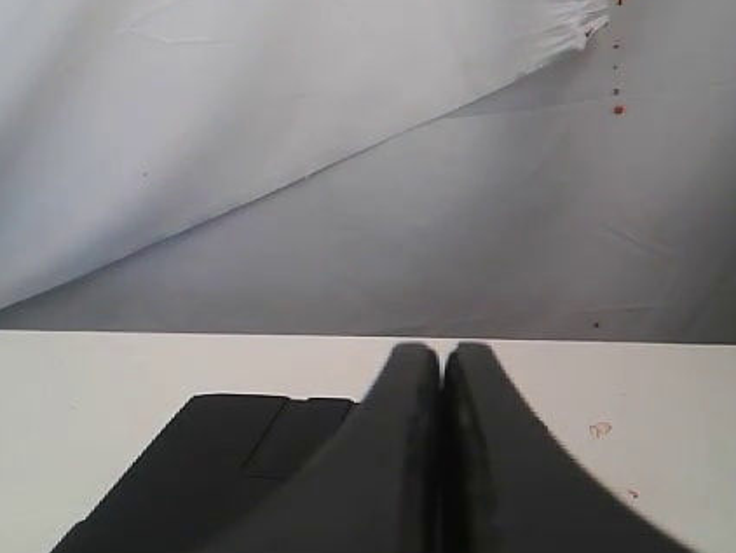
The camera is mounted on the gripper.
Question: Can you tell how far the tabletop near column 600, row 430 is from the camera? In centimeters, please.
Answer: 56.7

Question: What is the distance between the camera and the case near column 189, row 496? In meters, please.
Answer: 0.439

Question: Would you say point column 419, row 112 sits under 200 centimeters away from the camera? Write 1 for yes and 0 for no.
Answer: 1

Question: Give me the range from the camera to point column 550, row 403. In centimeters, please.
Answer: 59.9

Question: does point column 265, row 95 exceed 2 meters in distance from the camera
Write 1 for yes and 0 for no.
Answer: 0

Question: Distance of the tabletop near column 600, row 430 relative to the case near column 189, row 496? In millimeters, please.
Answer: 272

